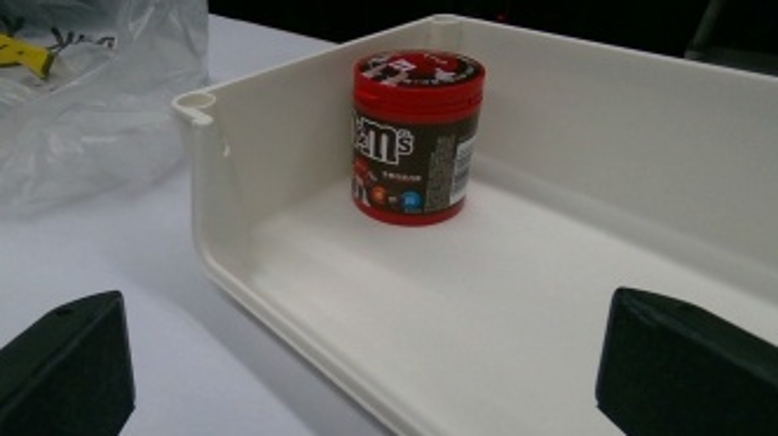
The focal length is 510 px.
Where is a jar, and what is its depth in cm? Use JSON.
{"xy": [418, 137], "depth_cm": 24.8}
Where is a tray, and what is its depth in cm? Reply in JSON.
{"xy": [209, 106], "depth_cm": 21.9}
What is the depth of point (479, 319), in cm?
22.6
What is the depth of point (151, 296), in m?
0.24
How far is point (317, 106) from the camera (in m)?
0.27
